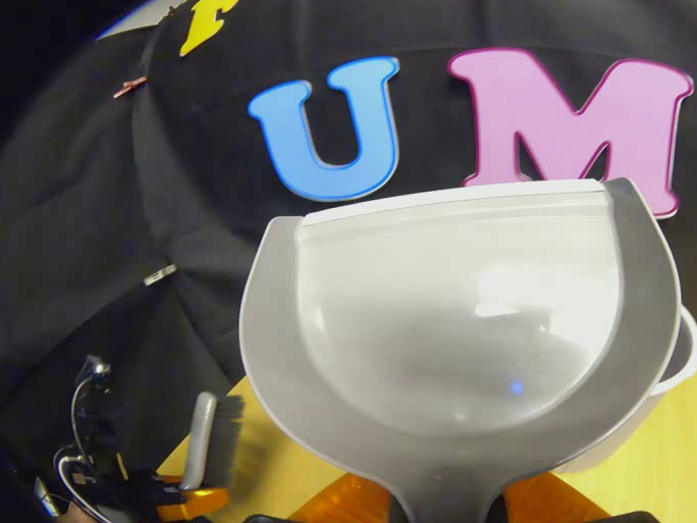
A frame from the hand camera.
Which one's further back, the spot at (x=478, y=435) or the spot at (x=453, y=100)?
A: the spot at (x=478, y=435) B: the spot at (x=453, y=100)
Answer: B
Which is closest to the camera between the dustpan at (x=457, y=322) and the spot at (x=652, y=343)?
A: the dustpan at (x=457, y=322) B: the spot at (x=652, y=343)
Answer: B
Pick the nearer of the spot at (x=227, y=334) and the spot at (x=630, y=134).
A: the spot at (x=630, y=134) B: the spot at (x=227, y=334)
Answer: A
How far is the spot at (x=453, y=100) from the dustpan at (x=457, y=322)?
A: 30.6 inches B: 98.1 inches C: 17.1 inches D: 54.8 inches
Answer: C
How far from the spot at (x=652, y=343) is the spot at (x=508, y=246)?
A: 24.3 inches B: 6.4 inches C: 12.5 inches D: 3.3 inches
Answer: D
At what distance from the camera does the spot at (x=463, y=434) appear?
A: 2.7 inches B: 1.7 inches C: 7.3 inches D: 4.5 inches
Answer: D
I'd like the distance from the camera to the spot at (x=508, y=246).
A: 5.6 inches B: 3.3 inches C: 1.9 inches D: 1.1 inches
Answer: A
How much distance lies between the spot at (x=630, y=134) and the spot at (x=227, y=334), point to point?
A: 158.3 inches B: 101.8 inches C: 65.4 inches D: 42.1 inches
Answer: D
